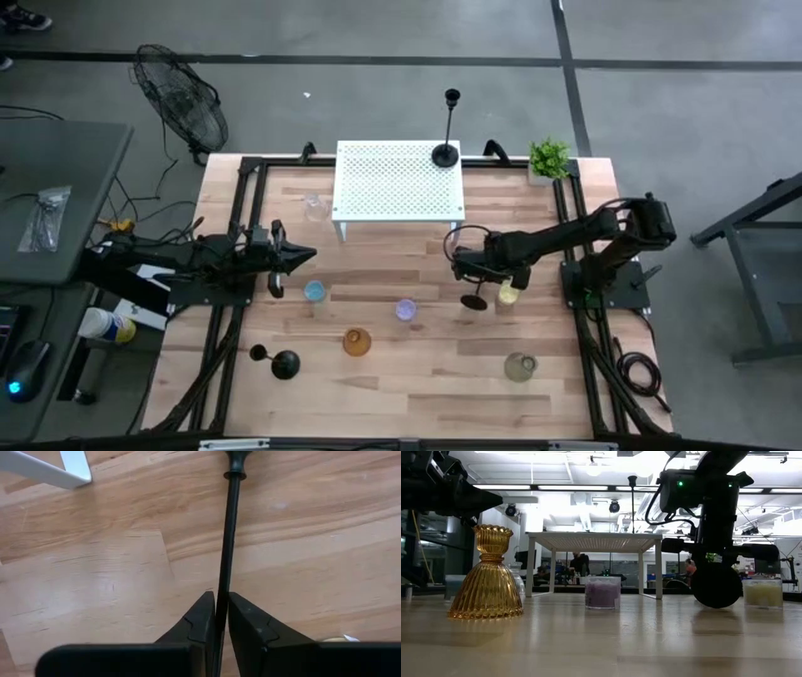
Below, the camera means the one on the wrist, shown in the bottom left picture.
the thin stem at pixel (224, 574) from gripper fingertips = 1.5 centimeters
